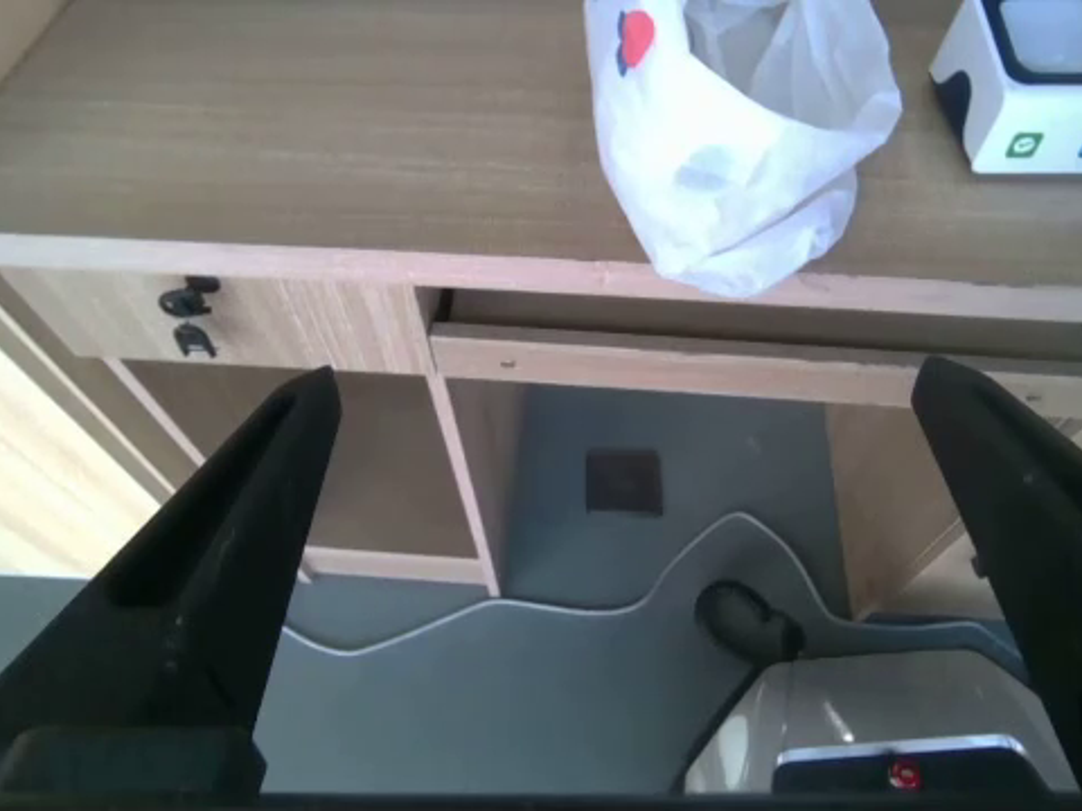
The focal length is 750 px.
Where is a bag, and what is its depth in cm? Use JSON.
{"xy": [735, 113], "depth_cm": 34.3}
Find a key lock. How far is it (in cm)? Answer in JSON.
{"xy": [188, 305], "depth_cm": 49.6}
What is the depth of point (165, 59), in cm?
56.5
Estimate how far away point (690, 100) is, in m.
0.343
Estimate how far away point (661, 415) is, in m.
1.226
